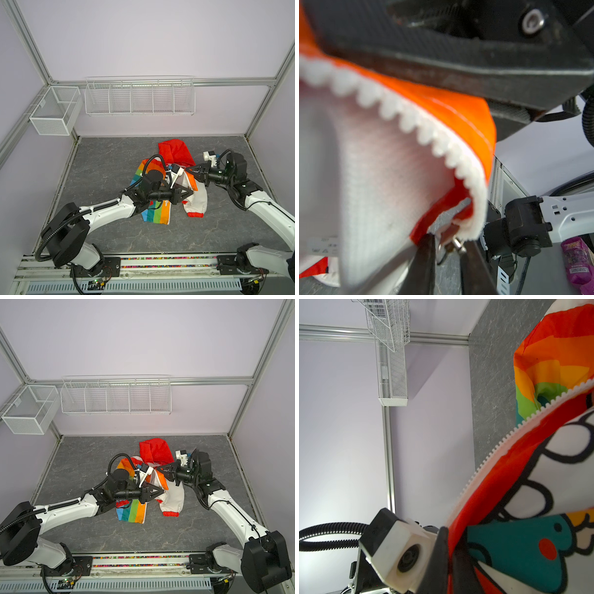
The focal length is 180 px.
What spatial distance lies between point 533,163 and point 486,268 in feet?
2.08

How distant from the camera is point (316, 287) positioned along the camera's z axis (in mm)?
199

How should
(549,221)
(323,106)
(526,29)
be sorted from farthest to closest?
1. (549,221)
2. (526,29)
3. (323,106)

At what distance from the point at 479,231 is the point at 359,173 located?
0.05 m

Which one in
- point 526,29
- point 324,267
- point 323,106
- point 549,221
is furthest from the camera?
point 549,221

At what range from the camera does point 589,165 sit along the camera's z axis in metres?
0.58

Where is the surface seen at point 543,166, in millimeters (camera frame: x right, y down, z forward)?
(339, 63, 631)

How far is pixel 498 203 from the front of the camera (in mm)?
523

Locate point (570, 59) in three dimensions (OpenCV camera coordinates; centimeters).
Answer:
(3.5, -2.4, 5.1)

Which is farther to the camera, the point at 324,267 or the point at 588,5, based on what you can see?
the point at 324,267

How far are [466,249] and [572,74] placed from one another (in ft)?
0.24

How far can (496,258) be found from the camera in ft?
1.28

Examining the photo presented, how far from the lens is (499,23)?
6.4 cm

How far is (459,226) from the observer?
0.233 feet

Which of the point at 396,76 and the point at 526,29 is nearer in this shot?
the point at 396,76

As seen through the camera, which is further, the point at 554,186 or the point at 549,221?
the point at 554,186

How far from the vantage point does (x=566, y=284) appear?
21.71 inches

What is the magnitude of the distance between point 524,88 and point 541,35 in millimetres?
20

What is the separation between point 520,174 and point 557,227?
385mm

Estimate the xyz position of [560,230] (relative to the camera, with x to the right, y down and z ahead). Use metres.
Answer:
(0.190, 0.128, 0.302)

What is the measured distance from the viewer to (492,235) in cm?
38.3

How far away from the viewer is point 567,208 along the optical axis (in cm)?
30.7

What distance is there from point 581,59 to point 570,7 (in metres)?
0.02
